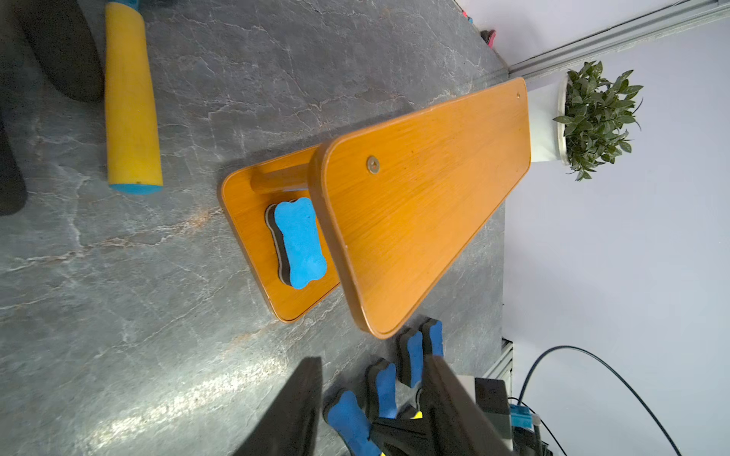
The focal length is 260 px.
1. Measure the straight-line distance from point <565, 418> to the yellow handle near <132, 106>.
approx. 99.7 centimeters
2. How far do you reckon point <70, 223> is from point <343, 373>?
approx. 26.1 centimeters
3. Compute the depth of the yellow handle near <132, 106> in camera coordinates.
approx. 14.9 centimeters
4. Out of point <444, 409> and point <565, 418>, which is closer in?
point <444, 409>
